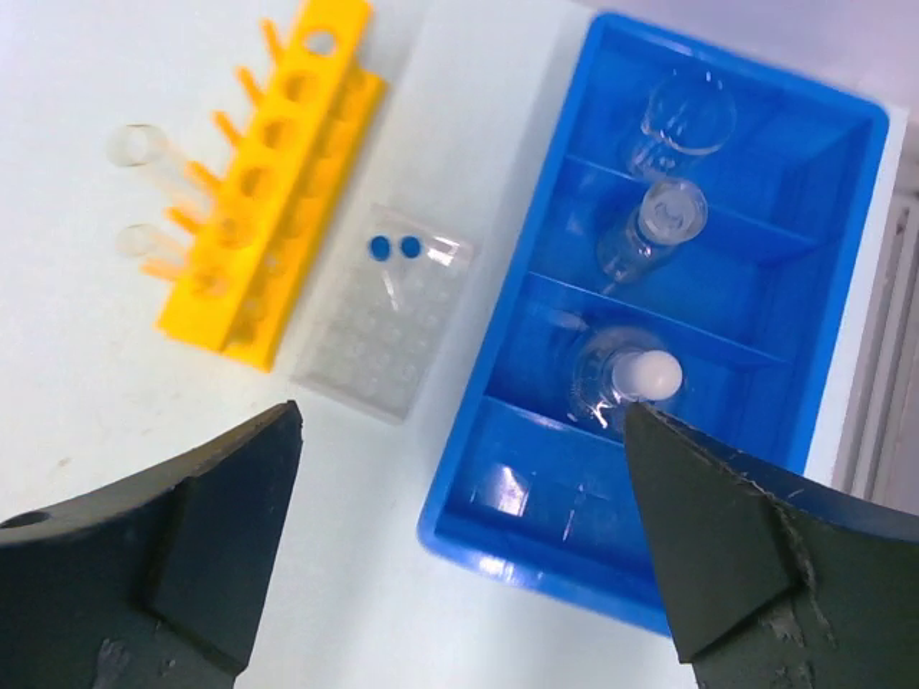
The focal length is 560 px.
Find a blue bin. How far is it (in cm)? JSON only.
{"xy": [532, 501], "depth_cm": 38.8}
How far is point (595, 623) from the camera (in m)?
0.381
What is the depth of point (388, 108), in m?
0.426
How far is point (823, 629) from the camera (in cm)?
6.7
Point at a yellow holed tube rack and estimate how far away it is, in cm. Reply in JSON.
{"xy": [253, 251], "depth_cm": 31.7}
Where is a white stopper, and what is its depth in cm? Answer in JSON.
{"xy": [649, 376], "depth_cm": 30.2}
